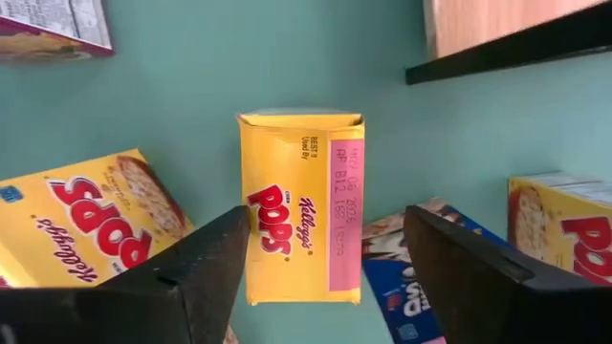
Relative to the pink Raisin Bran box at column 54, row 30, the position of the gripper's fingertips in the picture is lower.
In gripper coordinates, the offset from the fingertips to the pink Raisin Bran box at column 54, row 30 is 13.5 cm left, 6.7 cm up and 7.1 cm forward.
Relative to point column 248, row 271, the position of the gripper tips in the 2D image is higher.
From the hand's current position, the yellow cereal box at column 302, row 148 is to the left.
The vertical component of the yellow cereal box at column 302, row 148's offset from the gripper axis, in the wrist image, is 2.7 cm up.
